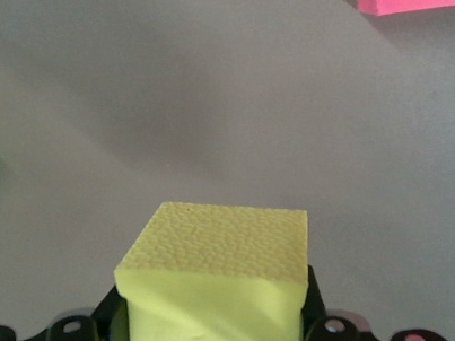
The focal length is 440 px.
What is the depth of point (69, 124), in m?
0.308
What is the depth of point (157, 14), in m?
0.278
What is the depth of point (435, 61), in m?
0.270
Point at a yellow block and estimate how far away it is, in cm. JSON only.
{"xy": [211, 279], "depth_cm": 12.5}
